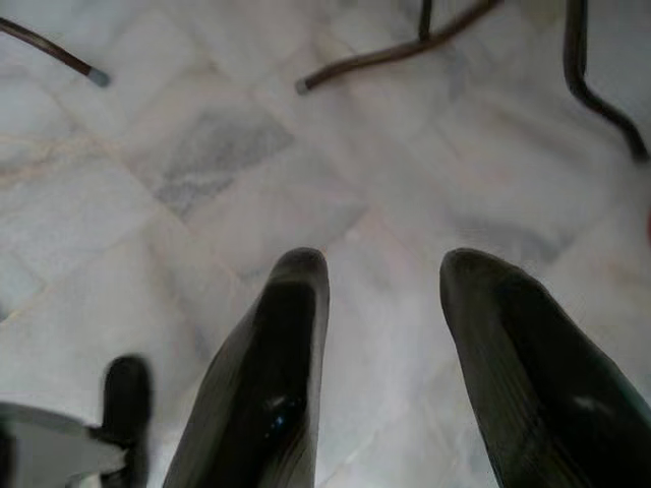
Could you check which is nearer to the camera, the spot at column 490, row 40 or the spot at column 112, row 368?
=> the spot at column 112, row 368
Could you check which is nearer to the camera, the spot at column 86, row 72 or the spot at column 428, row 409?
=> the spot at column 428, row 409
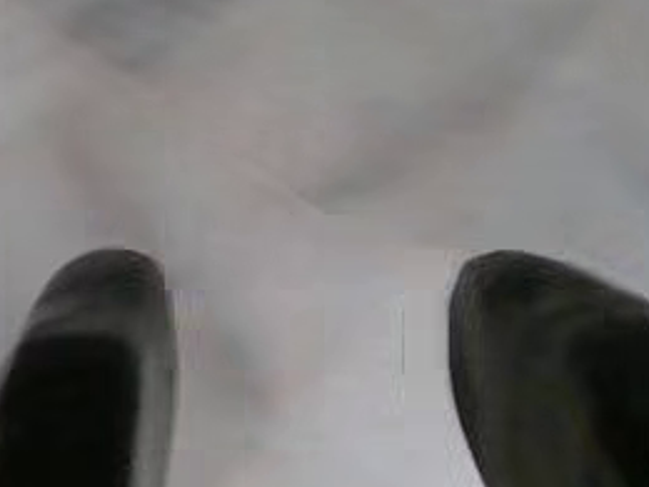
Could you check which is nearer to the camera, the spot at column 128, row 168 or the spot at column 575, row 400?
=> the spot at column 575, row 400
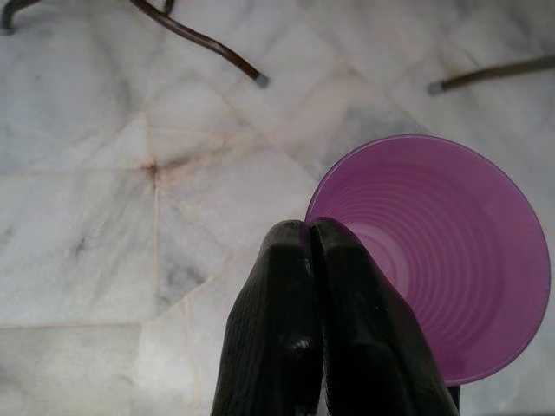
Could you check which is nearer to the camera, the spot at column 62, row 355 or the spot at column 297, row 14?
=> the spot at column 62, row 355
